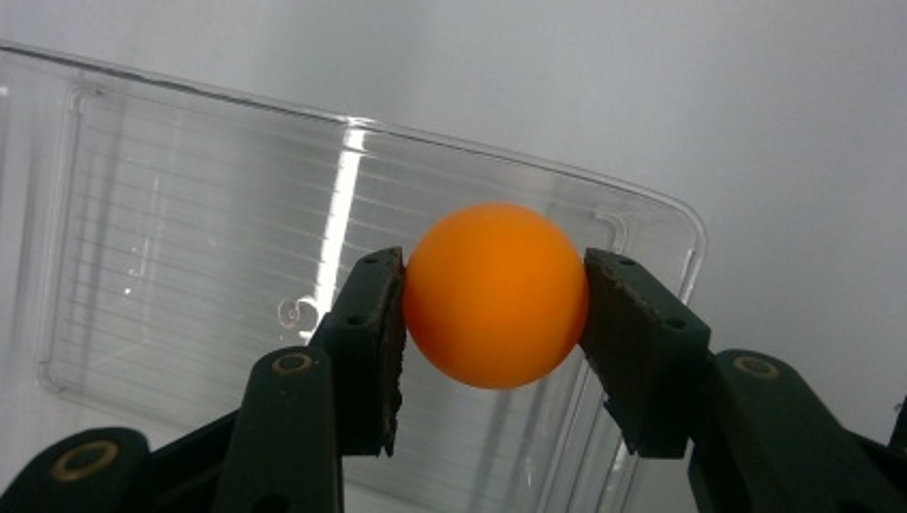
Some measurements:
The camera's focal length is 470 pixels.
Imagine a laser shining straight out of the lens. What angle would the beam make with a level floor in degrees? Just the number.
80
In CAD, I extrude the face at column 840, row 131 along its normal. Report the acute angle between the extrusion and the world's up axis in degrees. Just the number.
0
